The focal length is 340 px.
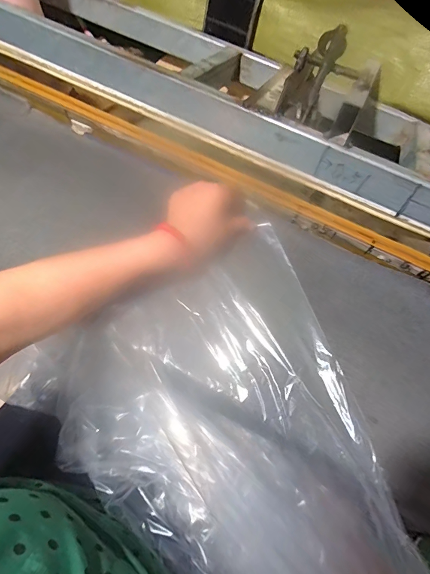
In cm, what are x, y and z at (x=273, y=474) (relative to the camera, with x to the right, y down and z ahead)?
(7.7, 24.5, 44.3)

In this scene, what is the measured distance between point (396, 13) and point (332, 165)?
9.43 inches

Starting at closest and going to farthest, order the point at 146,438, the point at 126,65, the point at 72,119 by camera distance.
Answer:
the point at 126,65 < the point at 146,438 < the point at 72,119

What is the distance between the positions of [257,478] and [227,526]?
65mm

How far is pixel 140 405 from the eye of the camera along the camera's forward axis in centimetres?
44.0

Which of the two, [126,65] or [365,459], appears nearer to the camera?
[365,459]

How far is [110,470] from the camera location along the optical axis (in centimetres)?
43.1

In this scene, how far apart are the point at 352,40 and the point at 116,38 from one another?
37.6 centimetres

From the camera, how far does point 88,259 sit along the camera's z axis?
1.106 ft

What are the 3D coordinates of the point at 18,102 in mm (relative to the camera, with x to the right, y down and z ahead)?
(-295, -277, 509)

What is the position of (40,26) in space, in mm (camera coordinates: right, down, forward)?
(-207, -309, 402)

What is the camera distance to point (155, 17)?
50.4 centimetres

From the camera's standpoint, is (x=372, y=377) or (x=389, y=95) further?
(x=389, y=95)

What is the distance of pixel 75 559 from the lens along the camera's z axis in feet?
0.758

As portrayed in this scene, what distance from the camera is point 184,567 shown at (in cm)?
37.4

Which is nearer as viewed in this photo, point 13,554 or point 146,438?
point 13,554

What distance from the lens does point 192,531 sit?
1.328 feet

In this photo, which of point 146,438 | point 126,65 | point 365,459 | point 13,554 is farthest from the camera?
point 146,438

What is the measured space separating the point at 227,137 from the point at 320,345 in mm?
264

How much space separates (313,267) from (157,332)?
22.0cm

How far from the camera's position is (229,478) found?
1.436ft

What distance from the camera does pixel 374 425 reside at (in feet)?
1.176

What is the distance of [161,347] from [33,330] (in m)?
0.131
